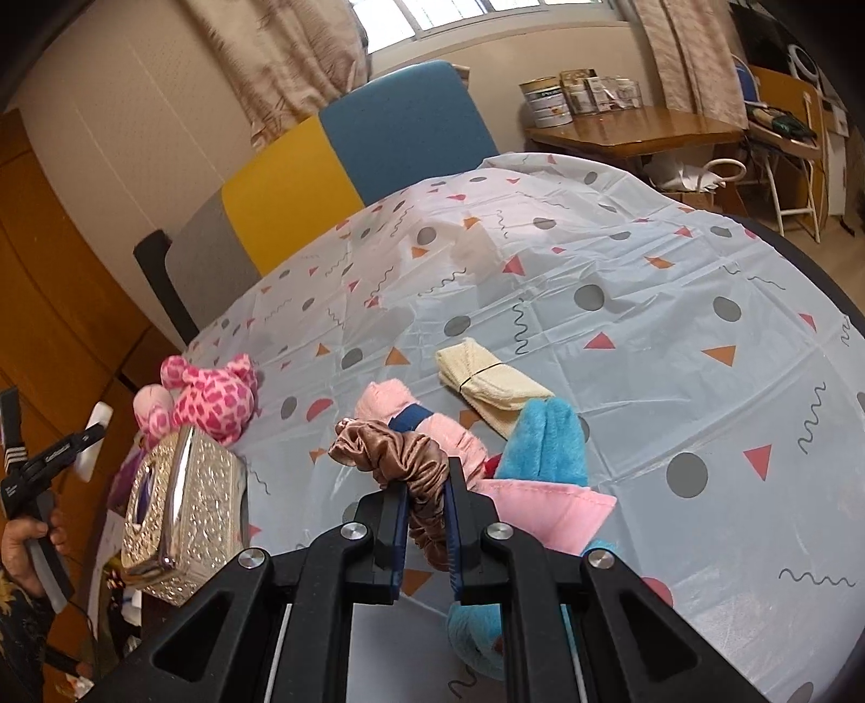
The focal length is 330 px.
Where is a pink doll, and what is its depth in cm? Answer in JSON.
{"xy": [403, 411], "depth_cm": 25.5}
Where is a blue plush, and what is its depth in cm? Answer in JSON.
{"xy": [546, 444], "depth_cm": 15.6}
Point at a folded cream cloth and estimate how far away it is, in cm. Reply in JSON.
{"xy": [487, 379], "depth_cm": 24.7}
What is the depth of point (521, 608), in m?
0.05
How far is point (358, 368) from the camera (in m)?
0.37
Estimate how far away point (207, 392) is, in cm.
34.8
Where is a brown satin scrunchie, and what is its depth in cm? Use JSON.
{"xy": [395, 452], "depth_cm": 10.6}
